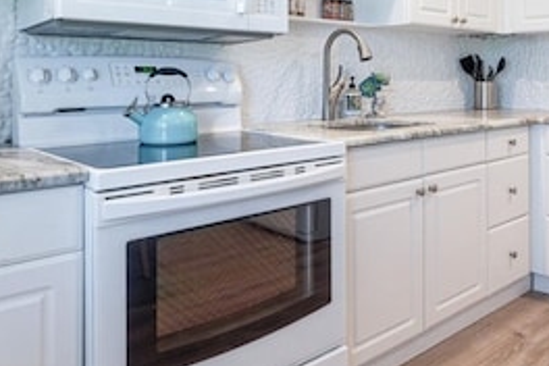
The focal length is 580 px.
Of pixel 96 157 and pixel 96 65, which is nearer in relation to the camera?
pixel 96 157

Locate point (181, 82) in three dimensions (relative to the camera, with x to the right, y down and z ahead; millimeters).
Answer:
(-339, -388, 2227)

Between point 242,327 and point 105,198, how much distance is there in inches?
21.1

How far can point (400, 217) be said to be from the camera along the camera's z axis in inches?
86.9

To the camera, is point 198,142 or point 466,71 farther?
point 466,71

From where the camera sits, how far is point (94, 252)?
55.9 inches

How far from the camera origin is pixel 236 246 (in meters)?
1.63

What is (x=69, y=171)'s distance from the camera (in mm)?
1404

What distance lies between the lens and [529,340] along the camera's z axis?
8.22 ft

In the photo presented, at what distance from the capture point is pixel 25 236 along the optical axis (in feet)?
4.51

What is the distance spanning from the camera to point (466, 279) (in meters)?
2.55

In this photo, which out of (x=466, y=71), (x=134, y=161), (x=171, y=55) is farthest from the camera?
(x=466, y=71)

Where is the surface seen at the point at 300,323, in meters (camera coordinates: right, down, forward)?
(0.09, 0.42, 1.81)

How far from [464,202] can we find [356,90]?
0.78 metres

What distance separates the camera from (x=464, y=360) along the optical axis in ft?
7.78

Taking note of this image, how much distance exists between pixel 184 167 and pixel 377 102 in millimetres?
1662

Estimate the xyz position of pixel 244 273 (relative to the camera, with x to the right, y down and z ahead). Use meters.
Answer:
(-0.07, 0.24, 1.66)

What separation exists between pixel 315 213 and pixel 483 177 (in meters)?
1.14

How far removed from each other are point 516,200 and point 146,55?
1.87 metres

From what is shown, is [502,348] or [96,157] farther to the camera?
[502,348]

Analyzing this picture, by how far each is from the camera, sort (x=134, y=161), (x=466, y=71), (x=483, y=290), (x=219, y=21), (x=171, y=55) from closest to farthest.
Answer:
(x=134, y=161), (x=219, y=21), (x=171, y=55), (x=483, y=290), (x=466, y=71)

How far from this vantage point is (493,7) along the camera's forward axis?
3.15 m

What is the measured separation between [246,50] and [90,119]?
2.52 feet
